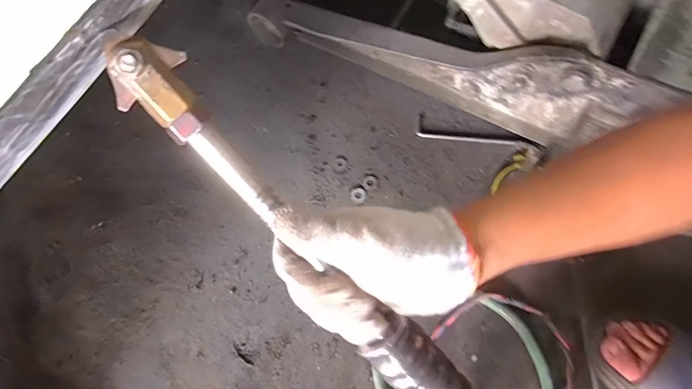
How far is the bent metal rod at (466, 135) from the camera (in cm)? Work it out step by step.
Endpoints: (418, 117), (536, 146)
Actual span ≈ 20.8 cm
Span in the image = √((536 − 418)² + (146 − 117)²) = 122 px
Focal length ≈ 390 px
Distance = focal length × actual span / span in the image = 390 × 20.8 / 122 = 66.5 cm
